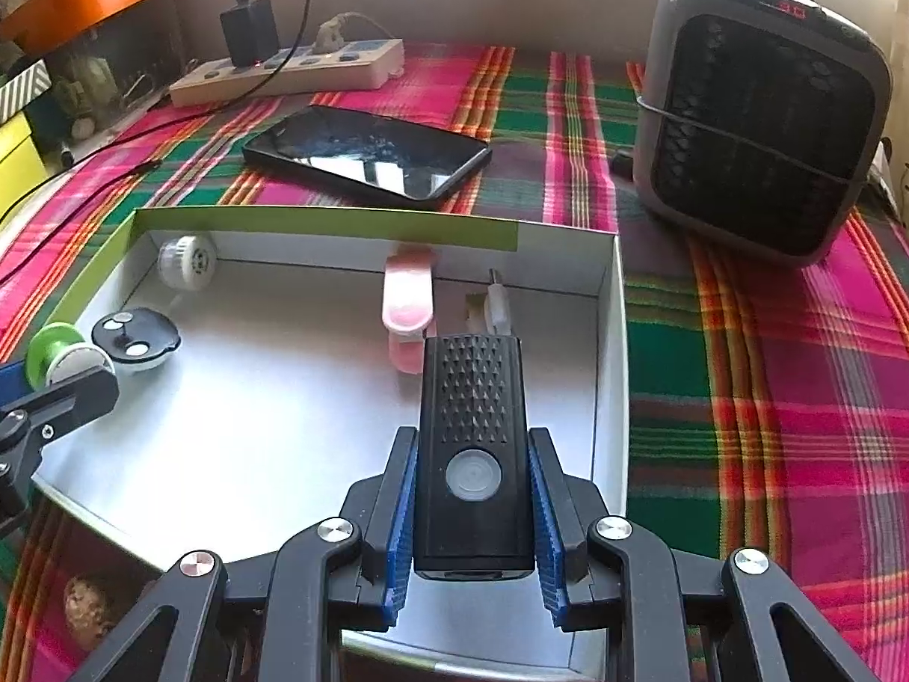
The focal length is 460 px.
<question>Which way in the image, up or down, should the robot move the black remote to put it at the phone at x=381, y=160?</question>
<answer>Up.</answer>
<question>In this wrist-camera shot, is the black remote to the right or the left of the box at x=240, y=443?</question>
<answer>Right.</answer>
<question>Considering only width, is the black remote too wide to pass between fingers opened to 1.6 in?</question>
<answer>No.</answer>
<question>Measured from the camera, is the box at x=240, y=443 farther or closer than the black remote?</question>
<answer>Farther.</answer>
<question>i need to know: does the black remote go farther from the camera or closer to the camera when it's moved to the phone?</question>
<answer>Farther.</answer>
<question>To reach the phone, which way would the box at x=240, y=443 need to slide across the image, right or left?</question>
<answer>Right.</answer>
